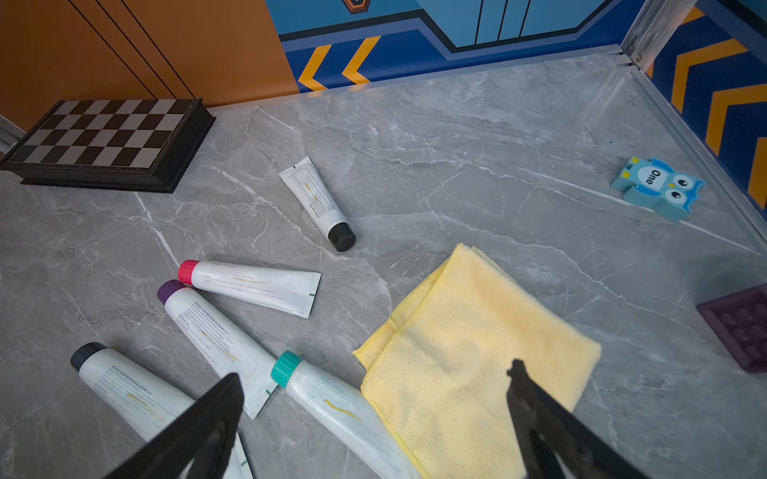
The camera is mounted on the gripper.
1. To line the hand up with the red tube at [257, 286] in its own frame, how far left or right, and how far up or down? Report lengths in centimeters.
left 13.5, then down 9.7
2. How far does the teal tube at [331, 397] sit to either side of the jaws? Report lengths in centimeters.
left 4.0
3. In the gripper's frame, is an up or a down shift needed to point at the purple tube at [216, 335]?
down
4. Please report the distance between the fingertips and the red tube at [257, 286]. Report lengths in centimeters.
24.6
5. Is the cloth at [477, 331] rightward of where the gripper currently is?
Yes
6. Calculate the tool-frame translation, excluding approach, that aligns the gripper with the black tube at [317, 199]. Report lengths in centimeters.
left 7.6, then down 2.8
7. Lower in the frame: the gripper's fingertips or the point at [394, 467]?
The point at [394, 467]
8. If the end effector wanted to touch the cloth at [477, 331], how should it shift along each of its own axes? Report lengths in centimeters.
right 9.6, then down 10.6, then forward 13.0
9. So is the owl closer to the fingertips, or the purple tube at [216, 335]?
purple tube
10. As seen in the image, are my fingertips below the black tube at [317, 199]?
Yes
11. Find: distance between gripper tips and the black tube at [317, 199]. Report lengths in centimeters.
27.2
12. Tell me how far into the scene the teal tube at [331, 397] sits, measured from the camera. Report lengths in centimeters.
23.8
